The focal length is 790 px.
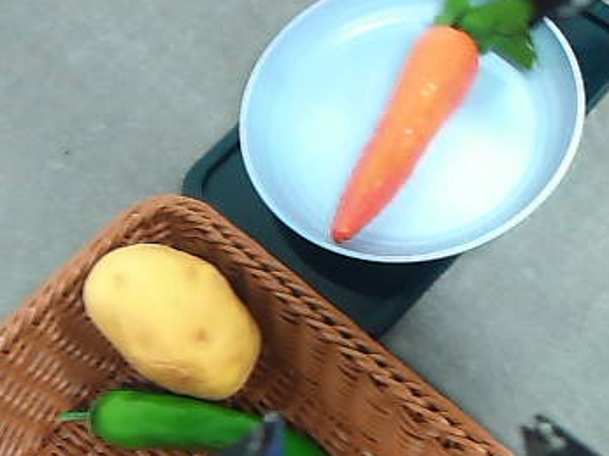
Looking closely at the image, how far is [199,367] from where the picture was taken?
0.388 meters

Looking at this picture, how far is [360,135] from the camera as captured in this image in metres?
0.489

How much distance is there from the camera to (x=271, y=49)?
0.489 m

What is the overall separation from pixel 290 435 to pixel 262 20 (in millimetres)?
295

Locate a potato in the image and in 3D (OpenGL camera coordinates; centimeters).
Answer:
[172, 321], at (-6.2, -4.5, -38.7)

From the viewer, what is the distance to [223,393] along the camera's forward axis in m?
0.399

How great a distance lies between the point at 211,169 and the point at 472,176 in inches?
6.38

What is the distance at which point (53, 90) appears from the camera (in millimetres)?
570

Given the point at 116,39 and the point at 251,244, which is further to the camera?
the point at 116,39

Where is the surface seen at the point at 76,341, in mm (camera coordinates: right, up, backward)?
(-119, -61, -438)

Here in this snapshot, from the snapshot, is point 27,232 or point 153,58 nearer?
point 27,232

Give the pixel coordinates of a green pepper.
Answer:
[225,441]

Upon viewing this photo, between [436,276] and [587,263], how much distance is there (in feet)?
0.276

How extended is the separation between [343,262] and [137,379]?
13.1cm

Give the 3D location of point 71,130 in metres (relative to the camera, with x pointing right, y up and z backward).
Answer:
(-0.150, 0.062, -0.550)

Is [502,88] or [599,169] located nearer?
[599,169]

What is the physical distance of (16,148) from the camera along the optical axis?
55.4 centimetres

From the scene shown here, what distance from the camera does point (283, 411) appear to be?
42.1 centimetres

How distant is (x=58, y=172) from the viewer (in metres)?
0.537
